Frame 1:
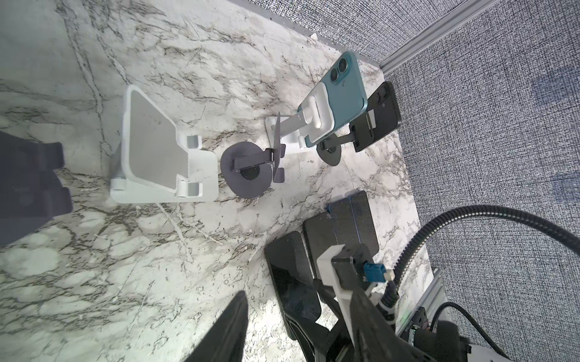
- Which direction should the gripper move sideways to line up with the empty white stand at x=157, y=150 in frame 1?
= left
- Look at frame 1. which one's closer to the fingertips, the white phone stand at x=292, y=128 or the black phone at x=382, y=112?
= white phone stand
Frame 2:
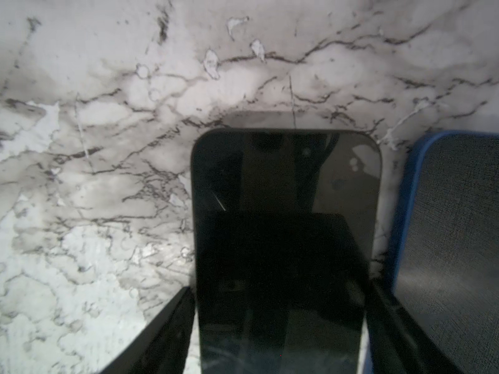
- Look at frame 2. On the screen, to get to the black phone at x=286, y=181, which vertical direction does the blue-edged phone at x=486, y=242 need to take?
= up
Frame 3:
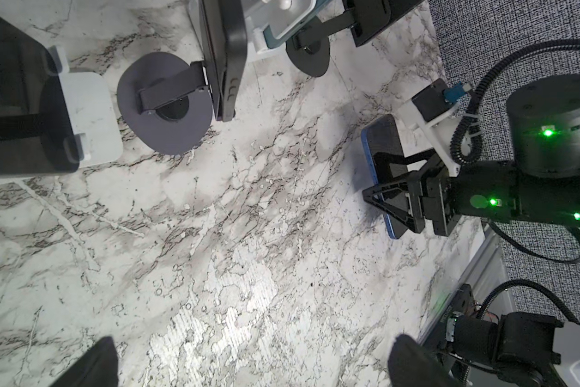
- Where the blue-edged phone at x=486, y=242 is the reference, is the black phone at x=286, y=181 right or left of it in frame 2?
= left
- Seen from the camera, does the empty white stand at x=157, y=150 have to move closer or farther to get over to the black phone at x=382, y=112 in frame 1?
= farther
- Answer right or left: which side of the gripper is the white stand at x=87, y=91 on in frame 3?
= left
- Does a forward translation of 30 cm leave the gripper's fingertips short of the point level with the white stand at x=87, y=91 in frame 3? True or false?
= false
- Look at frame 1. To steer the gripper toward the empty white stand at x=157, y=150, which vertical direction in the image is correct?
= up
